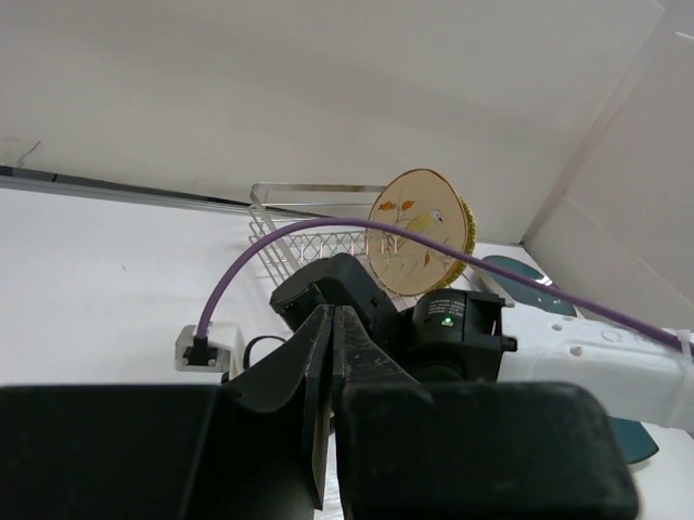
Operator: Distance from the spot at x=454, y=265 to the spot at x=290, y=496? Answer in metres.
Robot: 0.577 metres
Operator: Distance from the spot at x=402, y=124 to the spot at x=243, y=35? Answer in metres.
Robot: 0.311 metres
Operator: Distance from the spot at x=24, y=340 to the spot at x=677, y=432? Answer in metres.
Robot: 0.949 metres
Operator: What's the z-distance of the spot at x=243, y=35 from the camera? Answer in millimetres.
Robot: 596 millimetres
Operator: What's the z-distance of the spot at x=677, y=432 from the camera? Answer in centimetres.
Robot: 70.6 centimetres
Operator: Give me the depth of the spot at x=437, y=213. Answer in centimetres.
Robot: 64.3 centimetres
